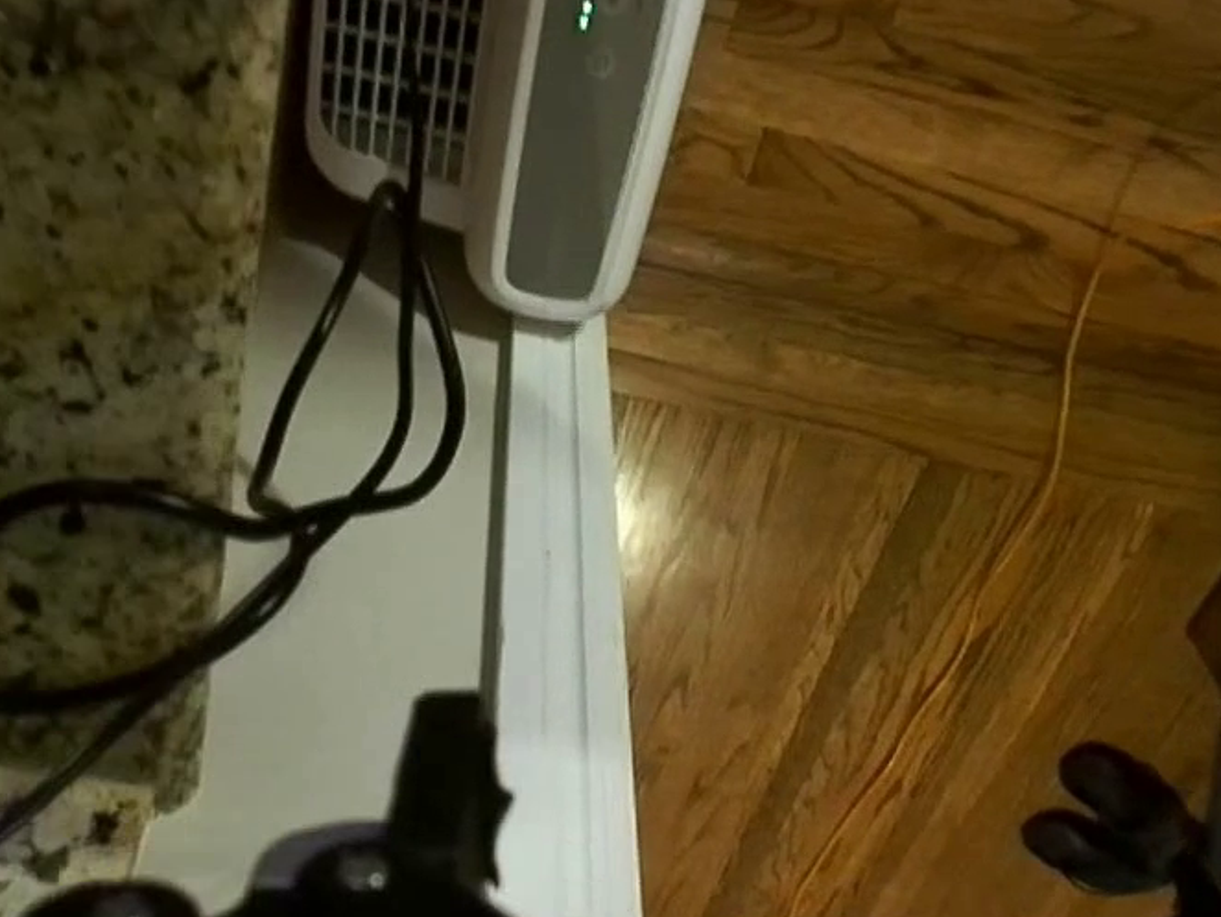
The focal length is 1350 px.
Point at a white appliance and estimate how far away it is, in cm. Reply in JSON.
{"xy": [552, 43], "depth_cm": 81.2}
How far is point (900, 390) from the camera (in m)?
1.543
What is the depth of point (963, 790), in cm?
200.4
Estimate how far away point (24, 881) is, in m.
0.499
